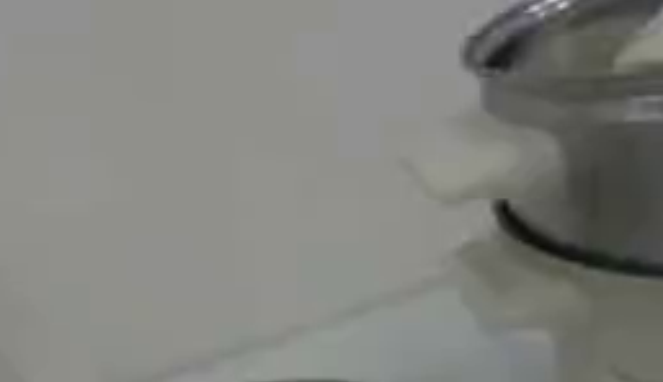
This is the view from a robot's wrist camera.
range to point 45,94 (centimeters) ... 63.0
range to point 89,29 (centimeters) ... 62.4
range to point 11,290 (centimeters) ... 66.3
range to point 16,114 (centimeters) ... 63.0
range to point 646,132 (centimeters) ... 29.0
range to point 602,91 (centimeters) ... 29.4
